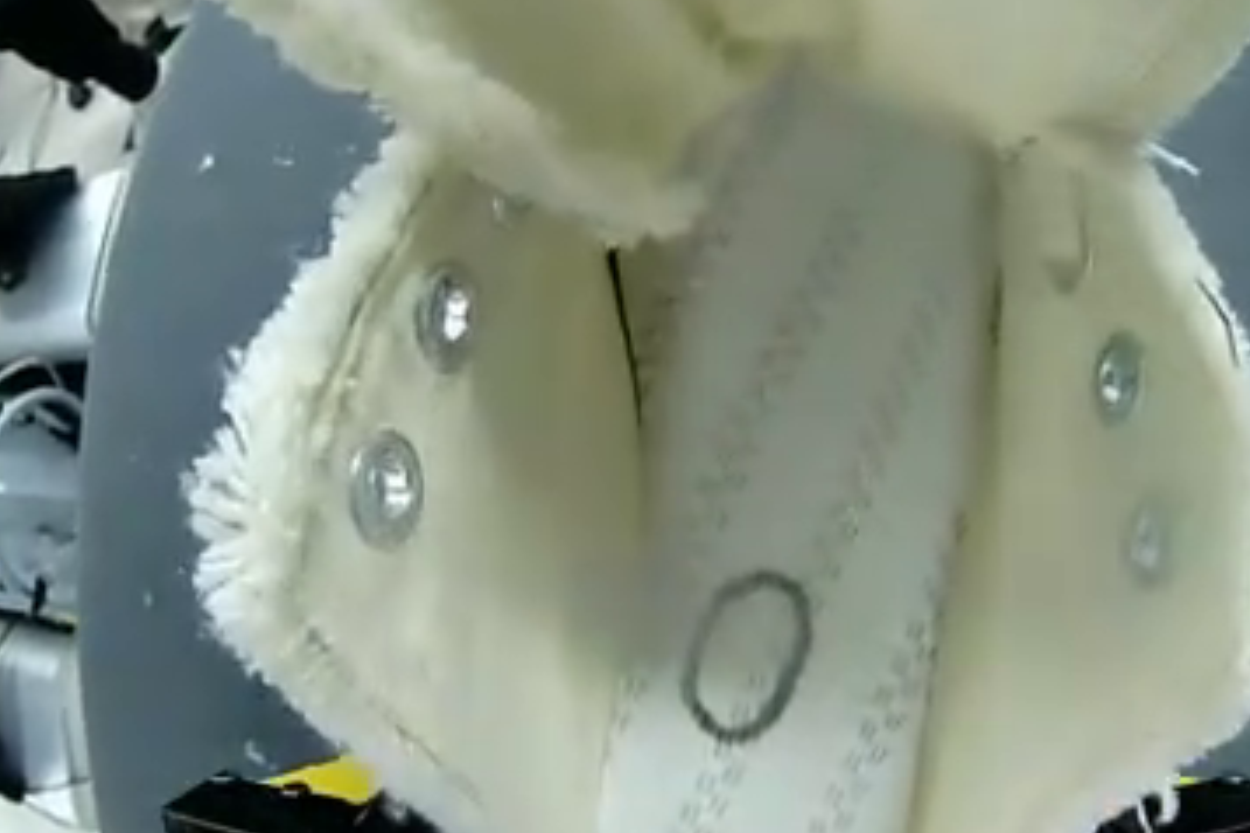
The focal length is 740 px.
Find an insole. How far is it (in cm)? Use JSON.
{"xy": [814, 337], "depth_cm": 15.2}
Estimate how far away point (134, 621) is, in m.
0.14
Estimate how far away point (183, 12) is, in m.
0.15
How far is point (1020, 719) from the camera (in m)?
0.09
